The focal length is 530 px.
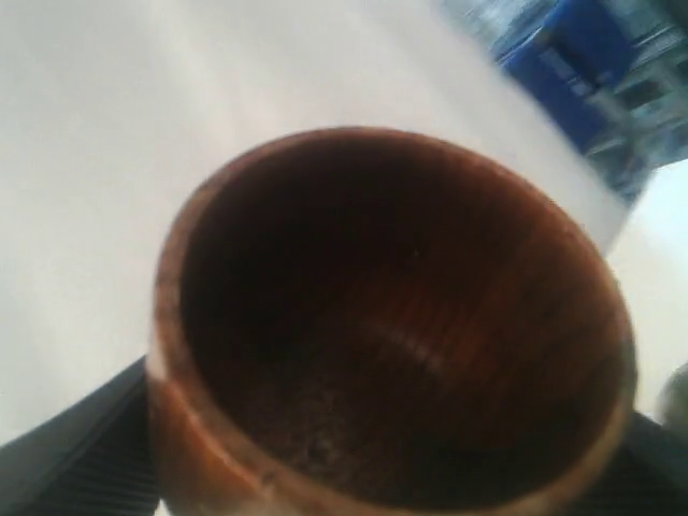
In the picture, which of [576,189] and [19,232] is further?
[576,189]

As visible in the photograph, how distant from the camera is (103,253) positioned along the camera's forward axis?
0.454 meters

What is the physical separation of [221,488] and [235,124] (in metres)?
0.480

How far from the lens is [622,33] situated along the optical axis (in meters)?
1.552

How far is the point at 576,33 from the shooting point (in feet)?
4.887

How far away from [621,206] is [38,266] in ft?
2.108

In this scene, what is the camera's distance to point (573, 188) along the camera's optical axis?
0.645 metres

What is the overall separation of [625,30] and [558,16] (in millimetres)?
240

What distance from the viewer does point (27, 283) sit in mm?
430

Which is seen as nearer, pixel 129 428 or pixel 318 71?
pixel 129 428

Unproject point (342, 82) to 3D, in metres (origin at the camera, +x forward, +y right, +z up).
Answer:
(0.562, 0.000, 0.161)

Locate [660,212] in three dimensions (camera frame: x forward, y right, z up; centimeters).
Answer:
(64.5, 38.4, 2.6)

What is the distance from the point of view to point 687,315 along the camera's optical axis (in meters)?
0.486

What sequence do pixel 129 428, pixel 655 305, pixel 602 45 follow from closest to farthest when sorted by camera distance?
pixel 129 428
pixel 655 305
pixel 602 45

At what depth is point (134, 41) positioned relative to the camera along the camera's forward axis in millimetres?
519

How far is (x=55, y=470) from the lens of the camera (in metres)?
0.065

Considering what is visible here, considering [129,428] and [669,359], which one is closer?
[129,428]

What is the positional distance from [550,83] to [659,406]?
1184mm

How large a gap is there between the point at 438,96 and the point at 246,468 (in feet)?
1.927

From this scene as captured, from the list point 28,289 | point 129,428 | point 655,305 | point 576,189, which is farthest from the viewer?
point 576,189

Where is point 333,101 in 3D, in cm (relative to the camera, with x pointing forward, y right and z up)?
(55.1, -0.9, 13.8)

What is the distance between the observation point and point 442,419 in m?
0.113

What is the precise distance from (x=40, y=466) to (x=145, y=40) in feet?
1.739
